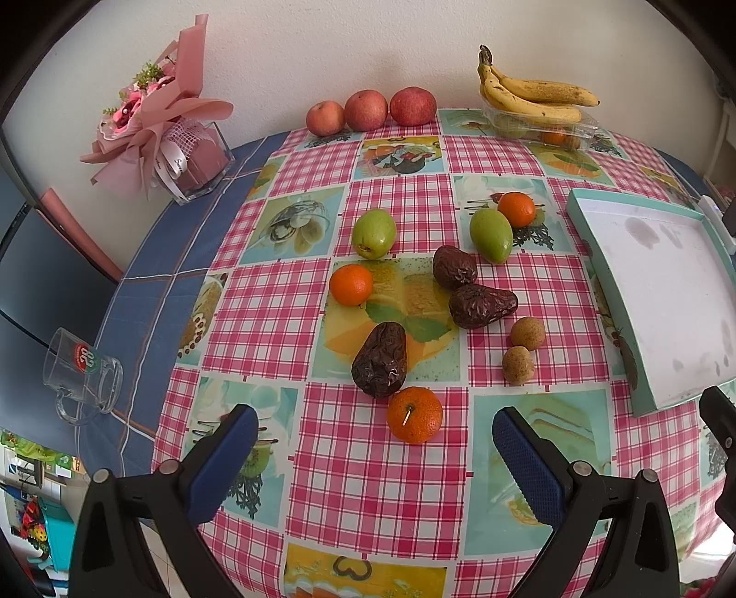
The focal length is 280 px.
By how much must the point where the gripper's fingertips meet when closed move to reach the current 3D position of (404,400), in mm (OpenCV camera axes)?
(20, 13, 39)

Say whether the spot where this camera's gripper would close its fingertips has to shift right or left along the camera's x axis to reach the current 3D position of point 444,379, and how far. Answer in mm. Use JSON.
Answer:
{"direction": "right", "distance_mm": 52}

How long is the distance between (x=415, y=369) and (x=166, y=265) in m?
0.404

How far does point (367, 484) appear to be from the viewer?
0.562 feet

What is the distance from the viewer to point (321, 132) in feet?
1.344

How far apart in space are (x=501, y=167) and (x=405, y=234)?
0.166 meters

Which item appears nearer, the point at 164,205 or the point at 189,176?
the point at 189,176

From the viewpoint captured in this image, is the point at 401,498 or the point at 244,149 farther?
the point at 244,149

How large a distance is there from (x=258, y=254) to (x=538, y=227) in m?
0.310

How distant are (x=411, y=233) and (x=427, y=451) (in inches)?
7.81

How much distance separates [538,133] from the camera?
0.297 m

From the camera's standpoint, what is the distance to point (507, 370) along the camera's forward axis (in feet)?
0.580

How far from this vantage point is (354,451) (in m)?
0.185

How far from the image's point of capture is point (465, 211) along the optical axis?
270 millimetres

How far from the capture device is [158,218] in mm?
452

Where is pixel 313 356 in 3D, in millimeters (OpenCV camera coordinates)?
(-49, 27, 227)

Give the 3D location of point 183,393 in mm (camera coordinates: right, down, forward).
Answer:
(-194, 71, 236)

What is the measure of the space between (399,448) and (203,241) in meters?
0.375

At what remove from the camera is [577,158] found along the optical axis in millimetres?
281

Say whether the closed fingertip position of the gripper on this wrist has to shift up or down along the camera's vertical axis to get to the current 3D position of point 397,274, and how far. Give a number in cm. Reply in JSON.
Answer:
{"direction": "up", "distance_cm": 7.8}

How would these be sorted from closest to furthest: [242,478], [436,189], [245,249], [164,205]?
[242,478], [436,189], [245,249], [164,205]

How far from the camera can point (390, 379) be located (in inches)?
6.96

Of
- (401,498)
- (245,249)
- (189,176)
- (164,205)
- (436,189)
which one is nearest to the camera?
(401,498)

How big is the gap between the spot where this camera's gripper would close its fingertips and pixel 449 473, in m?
0.089

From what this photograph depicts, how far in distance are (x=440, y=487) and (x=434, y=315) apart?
0.131 metres

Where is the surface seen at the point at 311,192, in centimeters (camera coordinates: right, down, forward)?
(-8.0, -17.2, 33.5)
